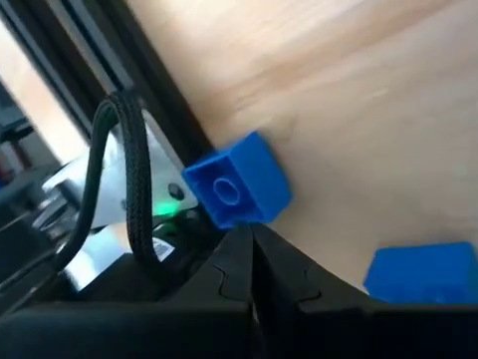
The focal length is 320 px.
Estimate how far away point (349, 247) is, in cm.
14.3
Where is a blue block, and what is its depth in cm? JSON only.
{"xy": [236, 180], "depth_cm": 13.5}
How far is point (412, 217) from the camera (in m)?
0.115
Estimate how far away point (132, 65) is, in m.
0.150
